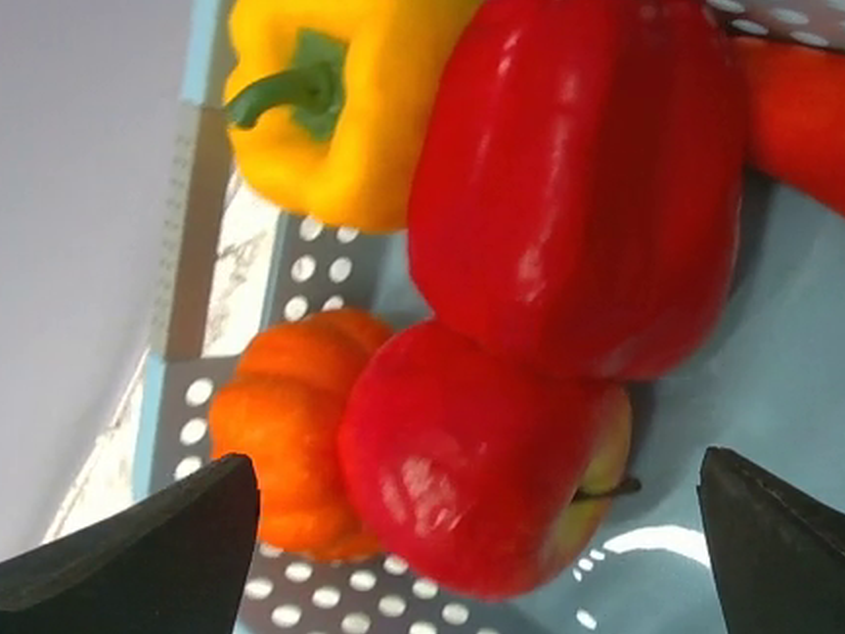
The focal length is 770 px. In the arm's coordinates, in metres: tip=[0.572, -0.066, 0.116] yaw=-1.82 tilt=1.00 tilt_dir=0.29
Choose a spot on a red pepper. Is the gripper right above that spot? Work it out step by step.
Red pepper: pixel (578, 188)
Spot straight below the gripper: (691, 417)
Error right in the picture ≈ 0.010 m (measured parallel to the ground, though from here the point appears left of the landing spot)
Error up in the picture ≈ 0.055 m
Picture right, in the arm's axes = (cos(yaw), sin(yaw)) = (cos(-1.82), sin(-1.82)) = (-0.247, -0.969)
Picture up, in the arm's axes = (-sin(yaw), cos(yaw)) = (0.969, -0.247)
Move = error right * picture right + error up * picture up = 0.010 * (-0.247, -0.969) + 0.055 * (0.969, -0.247) = (0.051, -0.023) m
Goal = tip + move = (0.572, -0.066) + (0.051, -0.023) = (0.623, -0.089) m
Distance to move = sqrt(0.051^2 + (-0.023)^2) = 0.056 m
Lined up (within 0.02 m)? 0.056 >= 0.02, so no
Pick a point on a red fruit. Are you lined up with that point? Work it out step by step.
Red fruit: pixel (470, 451)
Spot straight below the gripper: (691, 417)
Error right in the picture ≈ -0.022 m
Error up in the picture ≈ -0.003 m
Picture right, in the arm's axes = (cos(yaw), sin(yaw)) = (cos(-1.82), sin(-1.82)) = (-0.247, -0.969)
Picture up, in the arm's axes = (-sin(yaw), cos(yaw)) = (0.969, -0.247)
Move = error right * picture right + error up * picture up = -0.022 * (-0.247, -0.969) + (-0.003) * (0.969, -0.247) = (0.003, 0.022) m
Goal = tip + move = (0.572, -0.066) + (0.003, 0.022) = (0.575, -0.044) m
Distance to move = sqrt(0.003^2 + 0.022^2) = 0.022 m
Lined up (within 0.02 m)? 0.022 >= 0.02, so no
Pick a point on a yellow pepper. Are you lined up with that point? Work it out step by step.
Yellow pepper: pixel (343, 32)
Spot straight below the gripper: (691, 417)
Error right in the picture ≈ -0.052 m
Error up in the picture ≈ 0.099 m
Picture right, in the arm's axes = (cos(yaw), sin(yaw)) = (cos(-1.82), sin(-1.82)) = (-0.247, -0.969)
Picture up, in the arm's axes = (-sin(yaw), cos(yaw)) = (0.969, -0.247)
Move = error right * picture right + error up * picture up = -0.052 * (-0.247, -0.969) + 0.099 * (0.969, -0.247) = (0.109, 0.026) m
Goal = tip + move = (0.572, -0.066) + (0.109, 0.026) = (0.681, -0.040) m
Distance to move = sqrt(0.109^2 + 0.026^2) = 0.112 m
Lined up (within 0.02 m)? 0.112 >= 0.02, so no
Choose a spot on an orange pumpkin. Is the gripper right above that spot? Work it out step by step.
Orange pumpkin: pixel (274, 413)
Spot straight below the gripper: (691, 417)
Error right in the picture ≈ -0.095 m
Error up in the picture ≈ 0.003 m
Picture right, in the arm's axes = (cos(yaw), sin(yaw)) = (cos(-1.82), sin(-1.82)) = (-0.247, -0.969)
Picture up, in the arm's axes = (-sin(yaw), cos(yaw)) = (0.969, -0.247)
Move = error right * picture right + error up * picture up = -0.095 * (-0.247, -0.969) + 0.003 * (0.969, -0.247) = (0.026, 0.091) m
Goal = tip + move = (0.572, -0.066) + (0.026, 0.091) = (0.598, 0.025) m
Distance to move = sqrt(0.026^2 + 0.091^2) = 0.095 m
Lined up (within 0.02 m)? 0.095 >= 0.02, so no
